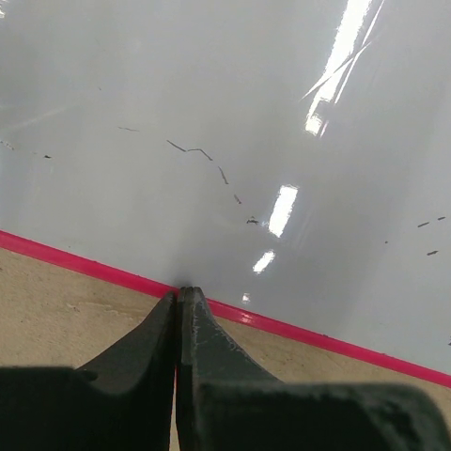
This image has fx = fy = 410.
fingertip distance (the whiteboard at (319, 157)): 7 centimeters
